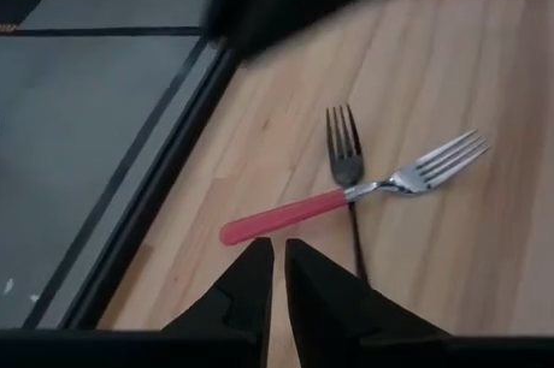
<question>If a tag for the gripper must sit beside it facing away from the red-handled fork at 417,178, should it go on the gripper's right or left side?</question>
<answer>Left.</answer>
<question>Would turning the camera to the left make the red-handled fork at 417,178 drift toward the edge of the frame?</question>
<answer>Yes.</answer>
